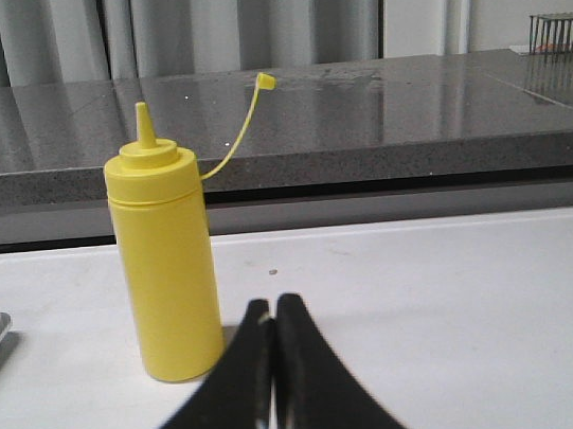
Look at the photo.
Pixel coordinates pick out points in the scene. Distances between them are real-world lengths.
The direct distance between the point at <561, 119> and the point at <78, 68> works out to 96.2 cm.
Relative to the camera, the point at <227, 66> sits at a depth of 117.3 cm.
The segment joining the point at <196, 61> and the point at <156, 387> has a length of 94.8 cm.
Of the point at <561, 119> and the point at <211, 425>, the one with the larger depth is the point at <561, 119>.
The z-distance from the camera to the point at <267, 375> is 8.3 cm.
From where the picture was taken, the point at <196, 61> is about 120.2 cm away.
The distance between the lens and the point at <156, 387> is 39.5 cm.
